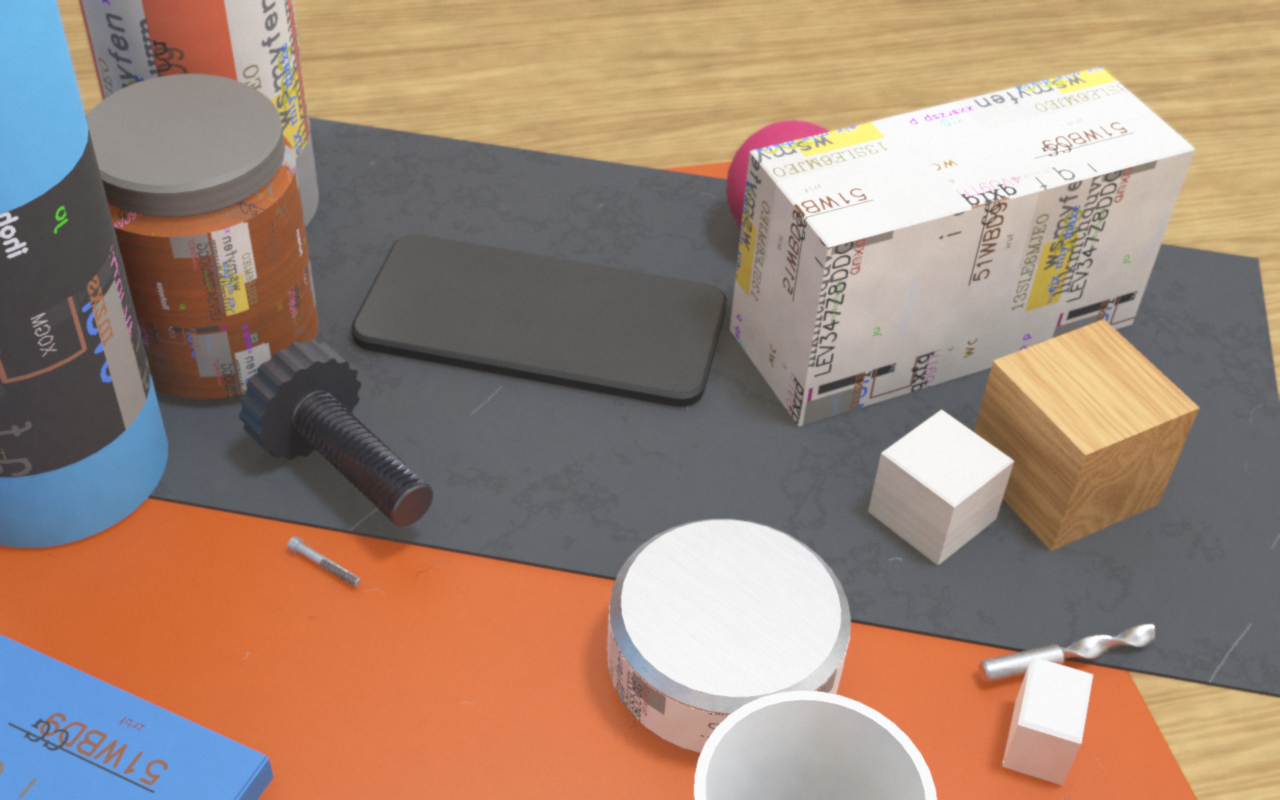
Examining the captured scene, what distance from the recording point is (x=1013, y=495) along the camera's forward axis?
624 millimetres

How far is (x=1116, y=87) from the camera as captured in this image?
66.9cm

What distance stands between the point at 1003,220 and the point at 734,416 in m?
0.137

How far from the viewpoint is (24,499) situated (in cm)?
57.3

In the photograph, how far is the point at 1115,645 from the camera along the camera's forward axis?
575 millimetres

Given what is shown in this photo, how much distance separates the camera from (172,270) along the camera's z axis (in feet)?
1.950

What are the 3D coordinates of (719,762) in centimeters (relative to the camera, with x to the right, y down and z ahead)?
(2.3, 10.5, 44.8)

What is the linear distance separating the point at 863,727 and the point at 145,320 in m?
0.334

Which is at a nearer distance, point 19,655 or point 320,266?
point 19,655

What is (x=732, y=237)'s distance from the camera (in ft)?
2.436

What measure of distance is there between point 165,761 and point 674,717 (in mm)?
170

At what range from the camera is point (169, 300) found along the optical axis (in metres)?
0.605

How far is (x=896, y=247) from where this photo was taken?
1.975 ft

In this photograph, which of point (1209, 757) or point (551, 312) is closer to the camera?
point (551, 312)

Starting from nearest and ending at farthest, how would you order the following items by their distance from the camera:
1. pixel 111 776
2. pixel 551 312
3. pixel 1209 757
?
pixel 111 776 → pixel 551 312 → pixel 1209 757

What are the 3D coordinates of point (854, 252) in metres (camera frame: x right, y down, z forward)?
(0.082, -0.056, 0.594)

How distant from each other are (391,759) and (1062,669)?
0.770 ft
